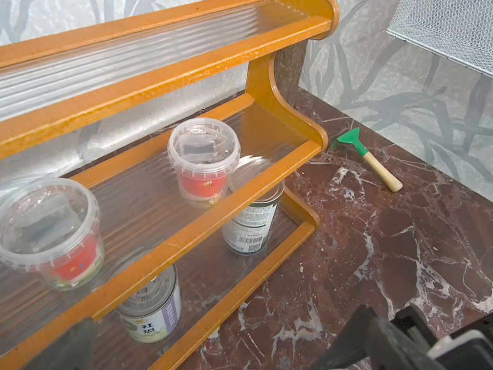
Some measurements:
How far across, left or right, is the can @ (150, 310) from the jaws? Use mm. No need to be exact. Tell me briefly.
Roughly 79 mm to the left.
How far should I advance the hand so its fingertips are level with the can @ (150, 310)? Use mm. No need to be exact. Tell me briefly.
134 mm more.
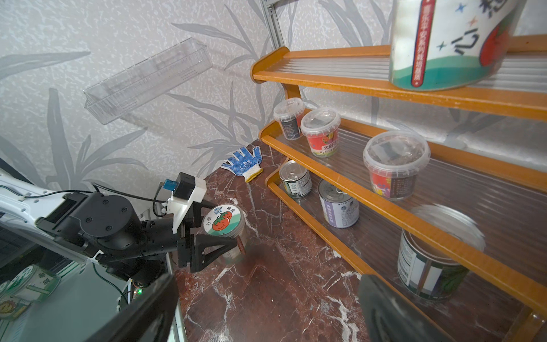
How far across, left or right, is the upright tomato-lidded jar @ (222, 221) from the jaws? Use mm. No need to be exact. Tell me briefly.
Roughly 90 mm to the left.
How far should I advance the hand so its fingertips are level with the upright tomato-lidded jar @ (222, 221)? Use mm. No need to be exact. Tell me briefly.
237 mm more.
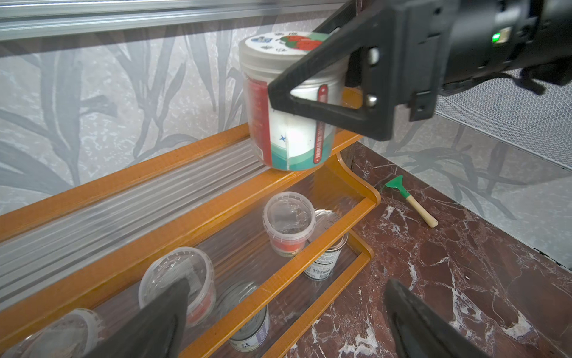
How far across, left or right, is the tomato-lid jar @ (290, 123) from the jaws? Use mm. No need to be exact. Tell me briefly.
Roughly 5 mm to the right.
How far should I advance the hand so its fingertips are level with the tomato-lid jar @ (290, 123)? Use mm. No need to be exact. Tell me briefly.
98 mm more.
